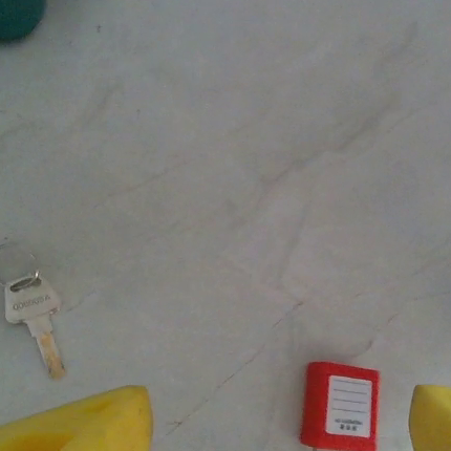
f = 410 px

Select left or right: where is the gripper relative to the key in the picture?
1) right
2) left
1)
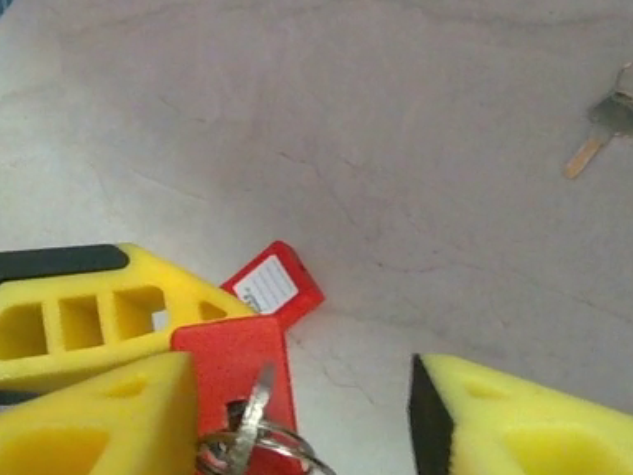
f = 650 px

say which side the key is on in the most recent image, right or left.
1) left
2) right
2)
